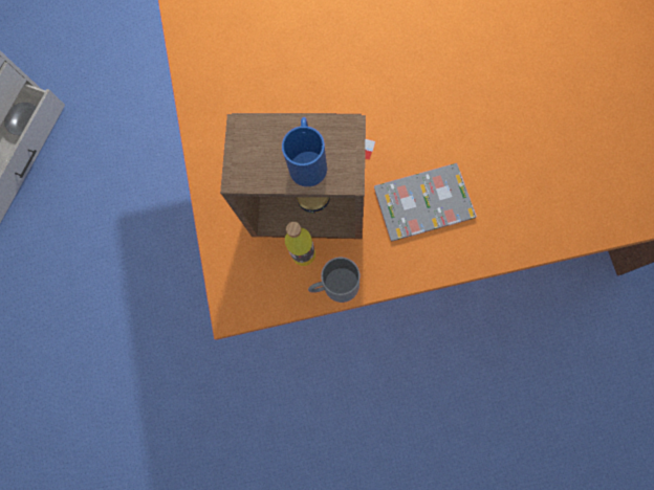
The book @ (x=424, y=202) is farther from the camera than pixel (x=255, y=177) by 1ft.
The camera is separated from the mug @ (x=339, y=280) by 4ft.
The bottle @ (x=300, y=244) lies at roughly 4ft from the camera.
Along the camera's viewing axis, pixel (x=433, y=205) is 4ft out.
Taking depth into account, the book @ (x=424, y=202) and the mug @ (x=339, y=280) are 1ft apart.
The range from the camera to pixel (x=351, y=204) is 4ft.
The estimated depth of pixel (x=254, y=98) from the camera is 5ft.
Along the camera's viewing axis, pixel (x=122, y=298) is 7ft out.
